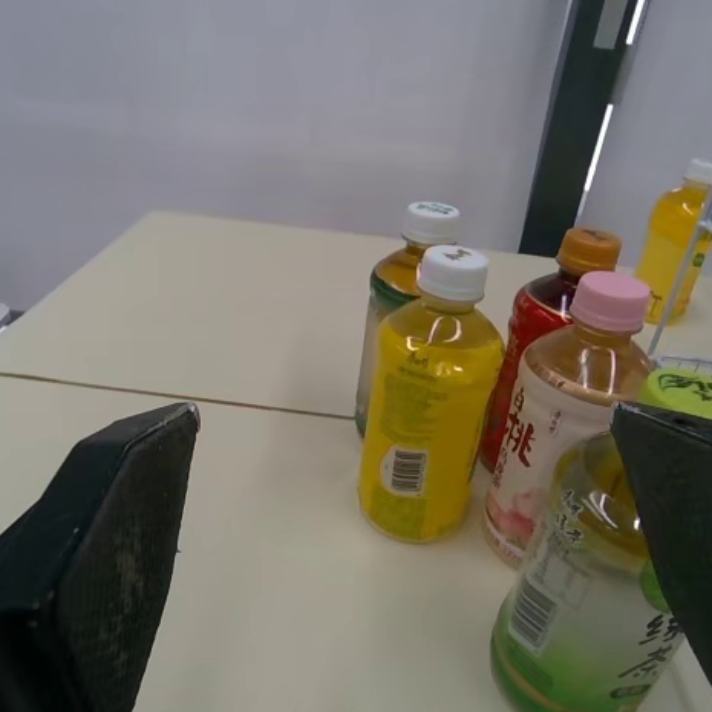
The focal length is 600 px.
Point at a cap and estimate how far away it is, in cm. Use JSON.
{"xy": [453, 271], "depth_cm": 25.4}
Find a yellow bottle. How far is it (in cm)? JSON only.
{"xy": [440, 349], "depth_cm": 26.3}
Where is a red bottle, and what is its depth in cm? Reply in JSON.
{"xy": [542, 303], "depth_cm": 31.7}
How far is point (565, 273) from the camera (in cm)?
31.5
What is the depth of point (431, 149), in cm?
81.9
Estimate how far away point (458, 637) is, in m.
0.27
